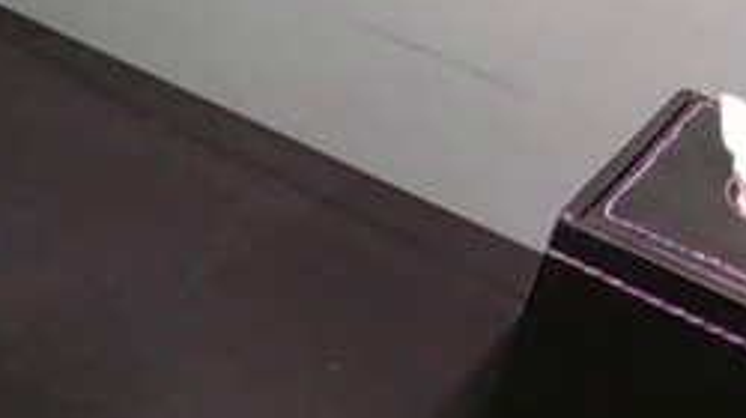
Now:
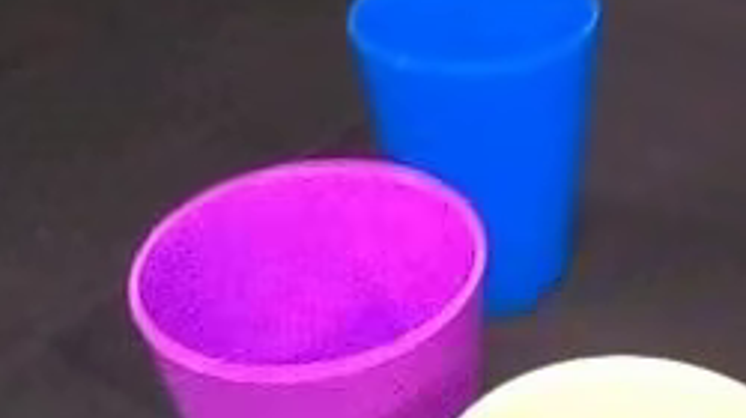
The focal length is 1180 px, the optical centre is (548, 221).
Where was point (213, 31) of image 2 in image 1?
out of view
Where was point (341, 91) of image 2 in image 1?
out of view
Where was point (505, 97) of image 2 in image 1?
out of view
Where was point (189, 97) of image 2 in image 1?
out of view
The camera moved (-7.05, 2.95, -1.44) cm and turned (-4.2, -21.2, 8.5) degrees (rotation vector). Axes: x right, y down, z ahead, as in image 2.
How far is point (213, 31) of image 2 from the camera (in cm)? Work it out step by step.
Match in image 1: out of view, so can't triangulate
Estimated depth: about 47.9 cm
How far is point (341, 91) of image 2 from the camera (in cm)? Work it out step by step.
Match in image 1: out of view, so can't triangulate
Estimated depth: about 43.6 cm
